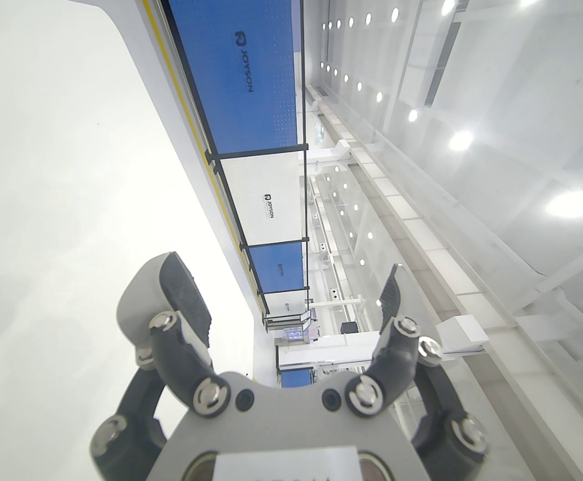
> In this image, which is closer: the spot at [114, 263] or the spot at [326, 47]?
spot at [114, 263]
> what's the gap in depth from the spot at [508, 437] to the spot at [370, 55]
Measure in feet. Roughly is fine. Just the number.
11
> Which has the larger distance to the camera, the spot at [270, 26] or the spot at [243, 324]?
spot at [270, 26]
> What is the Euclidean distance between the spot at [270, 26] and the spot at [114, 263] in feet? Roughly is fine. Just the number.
7
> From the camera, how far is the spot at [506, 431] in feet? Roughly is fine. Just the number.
9
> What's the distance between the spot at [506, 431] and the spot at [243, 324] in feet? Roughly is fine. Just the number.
14
